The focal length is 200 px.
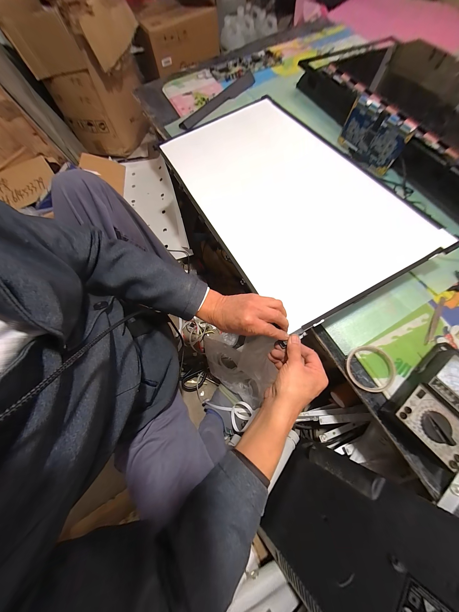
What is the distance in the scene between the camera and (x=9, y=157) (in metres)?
0.59

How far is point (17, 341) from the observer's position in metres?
0.17

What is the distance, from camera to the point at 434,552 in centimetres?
26.4

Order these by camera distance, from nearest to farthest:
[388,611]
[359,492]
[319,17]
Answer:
[388,611], [359,492], [319,17]

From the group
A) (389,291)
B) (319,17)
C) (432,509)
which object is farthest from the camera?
(319,17)

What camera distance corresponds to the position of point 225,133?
685mm

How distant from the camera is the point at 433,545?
0.885 feet

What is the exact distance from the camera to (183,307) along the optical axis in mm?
342

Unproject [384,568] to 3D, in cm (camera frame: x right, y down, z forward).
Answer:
(21.7, 36.7, 27.3)

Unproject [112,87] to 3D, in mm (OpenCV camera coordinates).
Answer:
(-486, -910, 813)

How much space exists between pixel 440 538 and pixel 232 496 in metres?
0.31

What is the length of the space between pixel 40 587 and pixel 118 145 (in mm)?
1396

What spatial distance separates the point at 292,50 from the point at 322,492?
5.159 feet

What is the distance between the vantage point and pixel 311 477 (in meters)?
0.43

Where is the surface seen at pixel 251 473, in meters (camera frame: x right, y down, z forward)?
(0.028, 0.212, 0.247)

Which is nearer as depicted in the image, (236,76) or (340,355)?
(340,355)

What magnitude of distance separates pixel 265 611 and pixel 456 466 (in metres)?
0.39

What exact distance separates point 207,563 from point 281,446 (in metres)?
0.14

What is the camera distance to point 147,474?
330 millimetres

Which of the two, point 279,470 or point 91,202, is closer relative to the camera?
point 91,202

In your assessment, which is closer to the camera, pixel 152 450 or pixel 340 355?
pixel 152 450

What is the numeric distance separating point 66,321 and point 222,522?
295 millimetres

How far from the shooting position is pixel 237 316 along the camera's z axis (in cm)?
31.9
